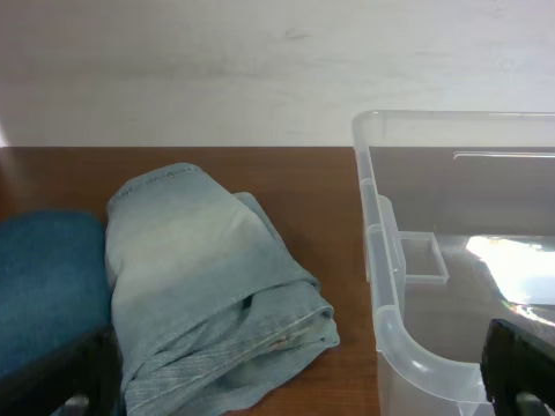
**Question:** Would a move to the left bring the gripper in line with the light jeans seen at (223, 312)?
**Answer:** yep

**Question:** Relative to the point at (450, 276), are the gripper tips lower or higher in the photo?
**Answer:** lower

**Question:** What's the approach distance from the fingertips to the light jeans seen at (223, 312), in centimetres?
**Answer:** 13 cm

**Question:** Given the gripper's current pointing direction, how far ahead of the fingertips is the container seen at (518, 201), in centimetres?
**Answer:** 27 cm

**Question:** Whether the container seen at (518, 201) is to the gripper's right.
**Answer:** yep

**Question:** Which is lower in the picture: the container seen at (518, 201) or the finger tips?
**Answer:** the finger tips

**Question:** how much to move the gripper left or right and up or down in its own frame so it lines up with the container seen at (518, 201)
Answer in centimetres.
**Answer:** right 22 cm; down 9 cm

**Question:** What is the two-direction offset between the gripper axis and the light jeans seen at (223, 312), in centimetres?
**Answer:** left 6 cm; down 11 cm

